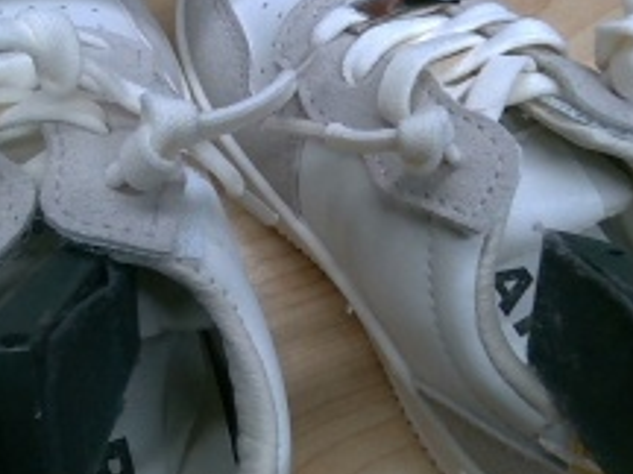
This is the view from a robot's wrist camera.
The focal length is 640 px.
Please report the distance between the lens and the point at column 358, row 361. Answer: 15.2 centimetres
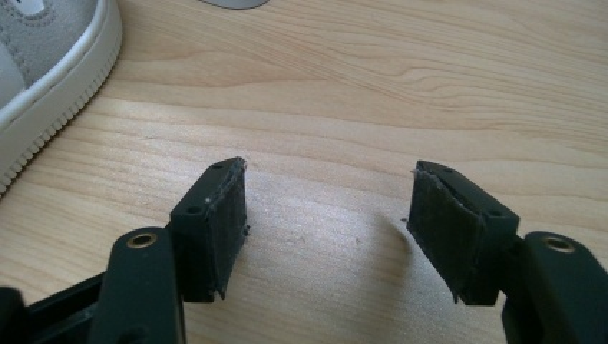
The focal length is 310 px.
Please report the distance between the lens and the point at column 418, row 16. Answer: 18.0 centimetres
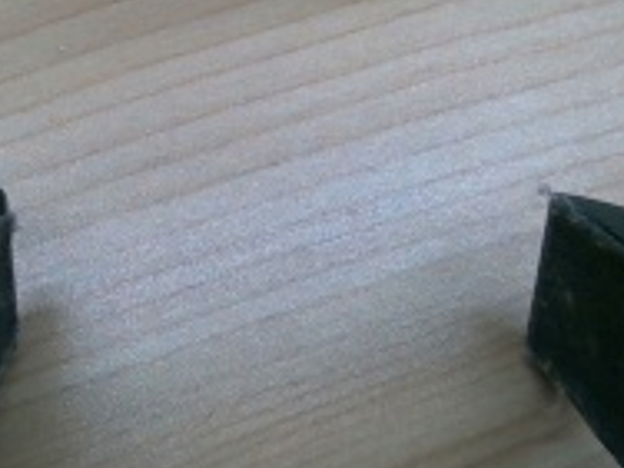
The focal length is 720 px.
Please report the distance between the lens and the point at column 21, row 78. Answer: 11.9 centimetres
